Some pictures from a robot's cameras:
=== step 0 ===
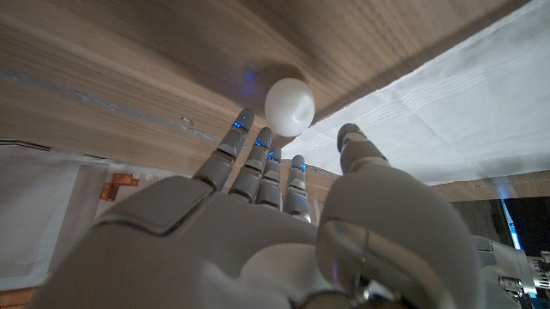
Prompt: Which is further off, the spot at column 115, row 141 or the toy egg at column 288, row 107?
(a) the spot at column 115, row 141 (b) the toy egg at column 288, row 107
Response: a

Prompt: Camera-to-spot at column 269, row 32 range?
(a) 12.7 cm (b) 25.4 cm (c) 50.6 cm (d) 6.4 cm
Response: a

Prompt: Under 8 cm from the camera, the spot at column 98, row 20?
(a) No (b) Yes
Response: a

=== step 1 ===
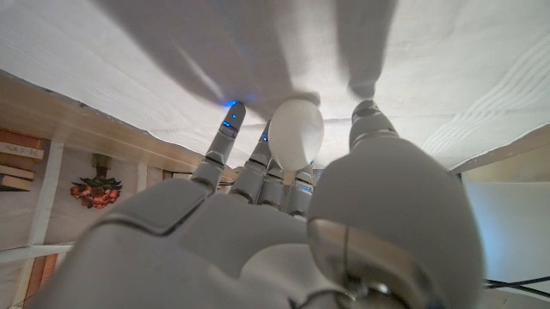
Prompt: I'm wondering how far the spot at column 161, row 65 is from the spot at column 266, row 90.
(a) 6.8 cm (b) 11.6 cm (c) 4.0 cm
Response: a

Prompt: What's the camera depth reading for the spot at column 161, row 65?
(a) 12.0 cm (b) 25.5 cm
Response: a

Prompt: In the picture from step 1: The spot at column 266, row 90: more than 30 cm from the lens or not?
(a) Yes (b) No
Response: b

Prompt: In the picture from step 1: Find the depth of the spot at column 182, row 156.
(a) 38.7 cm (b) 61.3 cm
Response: a

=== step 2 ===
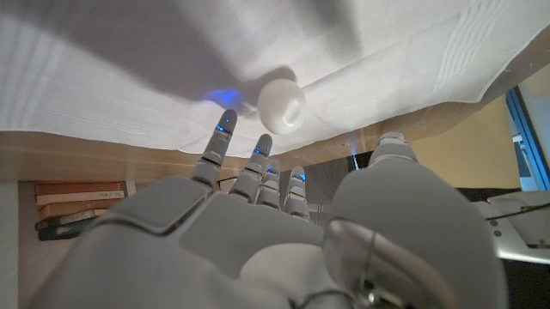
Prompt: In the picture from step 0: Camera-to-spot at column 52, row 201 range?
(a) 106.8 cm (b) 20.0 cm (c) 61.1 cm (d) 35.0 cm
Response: d

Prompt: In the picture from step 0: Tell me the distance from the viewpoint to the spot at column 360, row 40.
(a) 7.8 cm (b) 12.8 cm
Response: b

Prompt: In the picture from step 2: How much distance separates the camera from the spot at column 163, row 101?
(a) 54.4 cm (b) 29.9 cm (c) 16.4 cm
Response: c

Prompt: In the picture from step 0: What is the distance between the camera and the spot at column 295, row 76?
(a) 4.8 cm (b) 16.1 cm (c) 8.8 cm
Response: b

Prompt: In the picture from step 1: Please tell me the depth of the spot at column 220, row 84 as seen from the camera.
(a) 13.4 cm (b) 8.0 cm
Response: a

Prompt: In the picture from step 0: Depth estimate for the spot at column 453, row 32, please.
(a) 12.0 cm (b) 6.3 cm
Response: a

